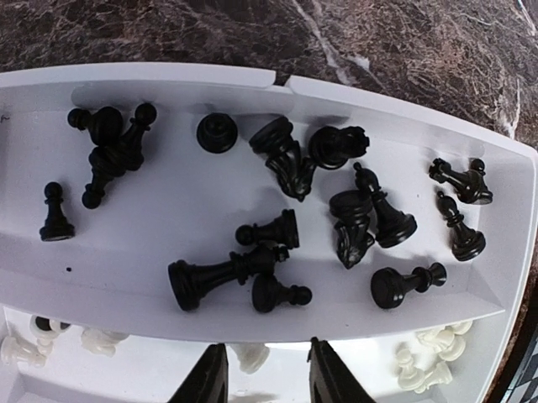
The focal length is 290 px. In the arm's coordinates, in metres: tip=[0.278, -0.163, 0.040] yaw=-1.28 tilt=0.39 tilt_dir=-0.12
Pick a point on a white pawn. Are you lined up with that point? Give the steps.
White pawn: pixel (253, 354)
Going straight down, the gripper lands at: (258, 323)
Offset right in the picture ~ -0.004 m
Offset up in the picture ~ -0.008 m
Picture right, in the arm's axes = (cos(yaw), sin(yaw)) = (cos(-1.28), sin(-1.28)) = (0.287, -0.958)
Picture up, in the arm's axes = (-sin(yaw), cos(yaw)) = (0.958, 0.287)
Move = offset right * picture right + offset up * picture up = -0.004 * (0.287, -0.958) + (-0.008) * (0.958, 0.287) = (-0.009, 0.002) m
New position = tip + move = (0.278, -0.163) + (-0.009, 0.002) = (0.269, -0.161) m
Length of the move = sqrt((-0.009)**2 + 0.002**2) = 0.009 m
Lined up (within 0.02 m)? 0.009 < 0.02, so yes
